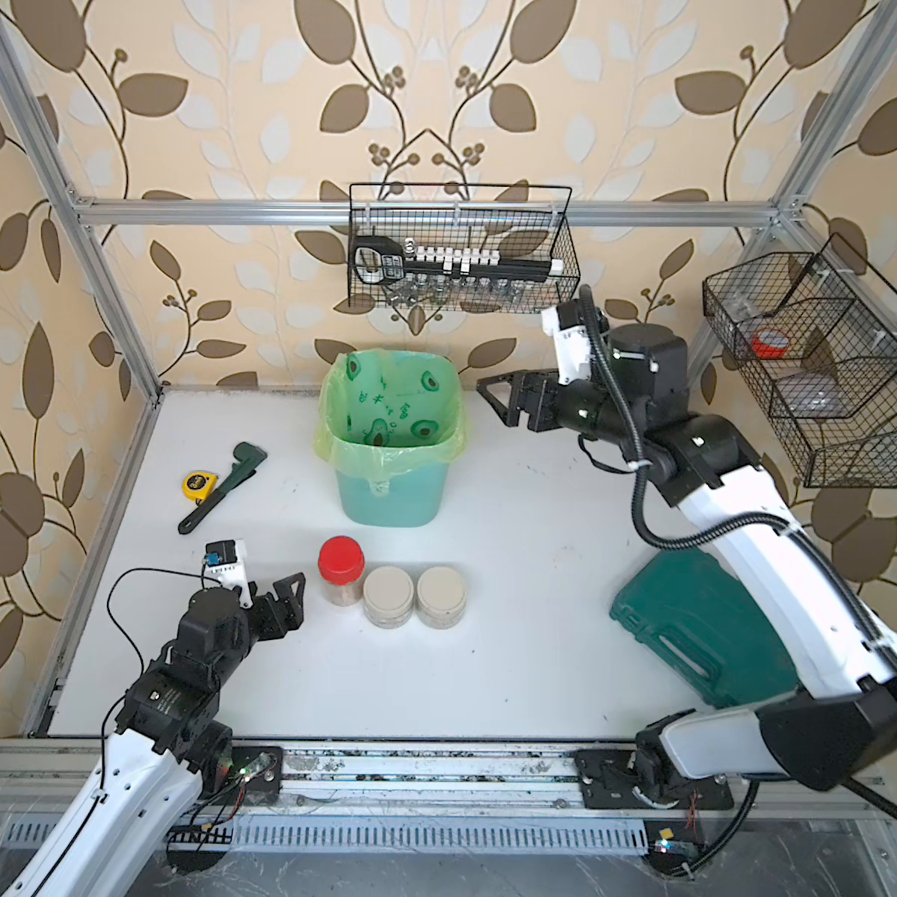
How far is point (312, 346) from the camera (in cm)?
117.2
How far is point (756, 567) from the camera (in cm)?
45.1
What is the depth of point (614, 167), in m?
0.886
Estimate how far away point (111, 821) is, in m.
0.497
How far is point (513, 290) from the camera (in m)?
0.883
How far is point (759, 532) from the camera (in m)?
0.449
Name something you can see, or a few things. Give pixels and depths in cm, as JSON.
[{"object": "red object in basket", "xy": [762, 350], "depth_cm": 82.4}, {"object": "black socket set rail", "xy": [374, 259], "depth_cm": 86.3}, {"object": "yellow tape measure", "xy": [197, 485], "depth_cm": 104.1}]
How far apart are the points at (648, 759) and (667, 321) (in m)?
0.810
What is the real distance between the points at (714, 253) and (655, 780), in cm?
87.3
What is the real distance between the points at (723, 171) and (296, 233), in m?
0.713
